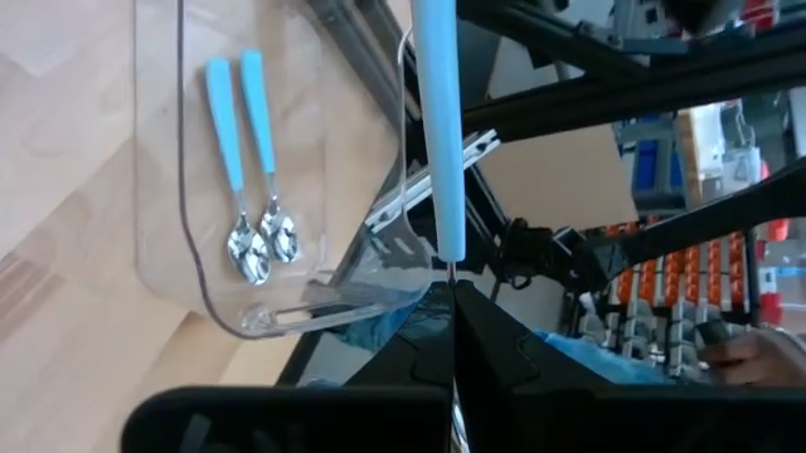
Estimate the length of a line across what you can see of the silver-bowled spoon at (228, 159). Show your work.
Physical size ≈ 15.7 cm
Opposite edges: (207, 62), (255, 283)
Apparent size = √((255 − 207)² + (283 − 62)²) = 226 px
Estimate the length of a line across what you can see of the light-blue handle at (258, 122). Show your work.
Physical size ≈ 8.9 cm
Opposite edges: (249, 50), (265, 171)
Apparent size = √((265 − 249)² + (171 − 50)²) = 122 px
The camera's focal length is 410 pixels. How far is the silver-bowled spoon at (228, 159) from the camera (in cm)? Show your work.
Distance from the camera = focal length × physical size / apparent size = 410 × 15.7 / 226 = 28.5 cm
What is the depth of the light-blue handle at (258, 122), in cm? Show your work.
Distance from the camera = focal length × physical size / apparent size = 410 × 8.9 / 122 = 29.9 cm
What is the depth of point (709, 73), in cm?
28.7
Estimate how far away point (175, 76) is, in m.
0.267
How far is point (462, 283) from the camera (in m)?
0.101
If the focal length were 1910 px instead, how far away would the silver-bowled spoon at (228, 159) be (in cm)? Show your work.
Distance from the camera = focal length × physical size / apparent size = 1910 × 15.7 / 226 = 132.7 cm
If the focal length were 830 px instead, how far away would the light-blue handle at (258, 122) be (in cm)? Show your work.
Distance from the camera = focal length × physical size / apparent size = 830 × 8.9 / 122 = 60.5 cm
